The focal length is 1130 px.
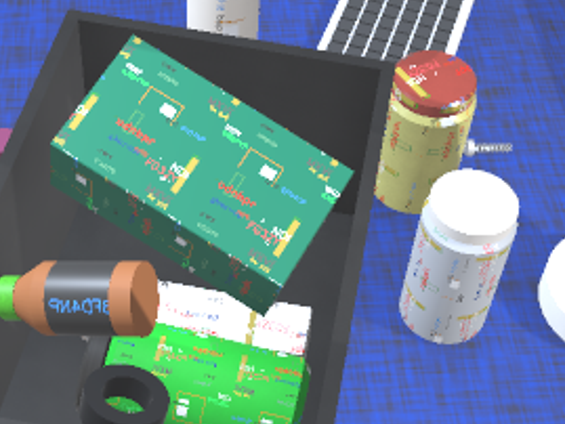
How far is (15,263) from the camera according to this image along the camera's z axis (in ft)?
2.70

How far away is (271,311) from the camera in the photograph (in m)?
0.80

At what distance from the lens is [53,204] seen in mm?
902

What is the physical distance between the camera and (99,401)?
27.20 inches

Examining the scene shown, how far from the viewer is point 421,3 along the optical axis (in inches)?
46.56

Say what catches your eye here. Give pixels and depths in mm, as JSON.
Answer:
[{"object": "bottle", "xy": [82, 299], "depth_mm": 713}]

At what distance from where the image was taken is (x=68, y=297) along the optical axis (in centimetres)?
71.6

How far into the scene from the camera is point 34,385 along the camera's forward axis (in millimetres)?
858

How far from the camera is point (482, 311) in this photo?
88.9cm
